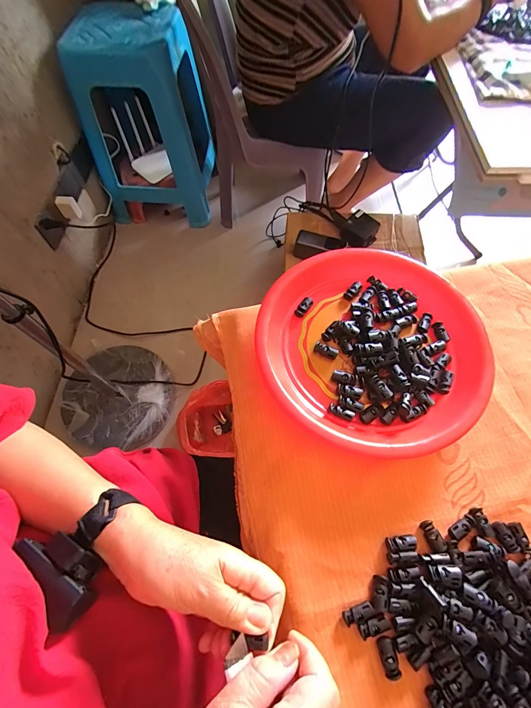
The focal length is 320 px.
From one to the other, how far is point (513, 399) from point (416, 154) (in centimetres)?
79.5

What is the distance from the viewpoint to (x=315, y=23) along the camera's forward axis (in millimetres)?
727

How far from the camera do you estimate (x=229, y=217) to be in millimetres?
1190

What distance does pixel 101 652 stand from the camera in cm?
22.7

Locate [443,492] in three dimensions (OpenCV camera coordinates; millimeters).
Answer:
(184, 145, 325)

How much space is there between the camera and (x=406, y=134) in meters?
0.855

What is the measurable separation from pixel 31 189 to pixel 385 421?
0.971 metres

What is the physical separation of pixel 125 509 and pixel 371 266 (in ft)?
1.275

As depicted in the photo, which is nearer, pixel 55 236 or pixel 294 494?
pixel 294 494

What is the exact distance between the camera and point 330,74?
2.602 ft

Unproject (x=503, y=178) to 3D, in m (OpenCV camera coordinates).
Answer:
(0.395, -0.288, 0.552)

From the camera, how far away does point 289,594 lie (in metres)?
0.279

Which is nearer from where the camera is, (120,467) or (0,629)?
(0,629)

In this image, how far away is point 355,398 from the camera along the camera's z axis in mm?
345

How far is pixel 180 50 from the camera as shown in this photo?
991 mm

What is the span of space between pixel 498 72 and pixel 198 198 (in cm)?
92.7

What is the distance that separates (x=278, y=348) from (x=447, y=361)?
0.195 metres

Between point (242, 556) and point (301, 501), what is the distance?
0.089m

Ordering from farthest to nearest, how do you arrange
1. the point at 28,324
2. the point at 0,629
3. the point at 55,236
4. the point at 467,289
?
the point at 55,236 > the point at 28,324 > the point at 467,289 > the point at 0,629

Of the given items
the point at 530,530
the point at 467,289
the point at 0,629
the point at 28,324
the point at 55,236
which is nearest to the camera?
the point at 0,629

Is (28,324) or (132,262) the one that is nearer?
(28,324)

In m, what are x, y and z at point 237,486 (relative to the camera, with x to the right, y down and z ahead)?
(-0.031, 0.149, 0.348)

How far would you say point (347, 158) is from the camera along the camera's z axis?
1170 millimetres
